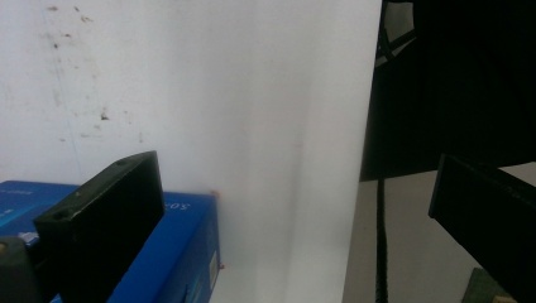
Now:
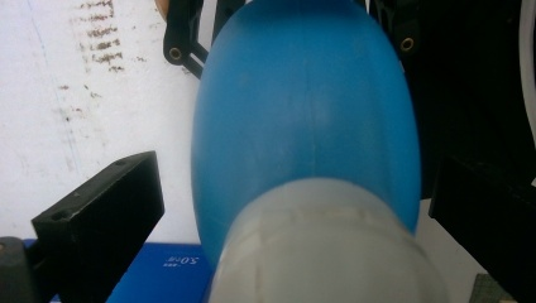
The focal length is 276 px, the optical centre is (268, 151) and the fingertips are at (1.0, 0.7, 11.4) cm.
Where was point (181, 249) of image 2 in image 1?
[172, 197]
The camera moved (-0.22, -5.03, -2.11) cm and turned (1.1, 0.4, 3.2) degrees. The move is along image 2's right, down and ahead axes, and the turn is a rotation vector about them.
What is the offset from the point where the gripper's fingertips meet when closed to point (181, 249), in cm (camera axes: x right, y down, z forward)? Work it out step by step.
Same point in image 1: (172, 197)
Lens distortion: small
Without the rotation = (172, 197) rotated by (-1.1, -0.4, -3.2) degrees = (172, 208)
Shift in y = 208 − 249 = -41 px
Pixels from centre = 208 − 151 = 57 px
Depth = (focal length × move down − pixels from centre × move ahead) / shift = (276 × (-5.03) − 57 × (-2.11)) / (-41) = (-1388.28 − (-120.27)) / (-41) = -1268.01 / (-41) = 30.9 cm
Right of the camera = (x − centre x) × depth / focal length = (181 − 268) × 30.9 / 276 = -9.7 cm
Down from the camera = (y − centre y) × depth / focal length = (249 − 151) × 30.9 / 276 = 11.0 cm
From the fingertips = (right, down, depth) − fingertips = (-9.7, 11.0, 30.9) − (1.0, 0.7, 11.4) = (-10.7, 10.3, 19.5) cm
Between the fingers? no
